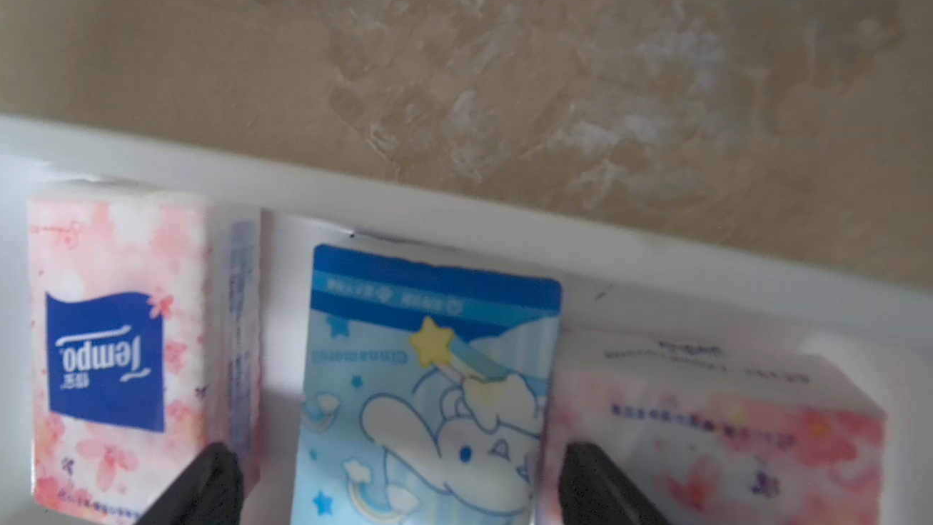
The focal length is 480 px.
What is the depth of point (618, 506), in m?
0.07
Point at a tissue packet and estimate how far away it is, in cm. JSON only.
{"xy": [430, 341], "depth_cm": 9.8}
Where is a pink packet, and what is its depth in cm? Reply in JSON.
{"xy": [748, 440], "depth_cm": 8.6}
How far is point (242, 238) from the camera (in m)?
0.12
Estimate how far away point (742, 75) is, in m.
0.11
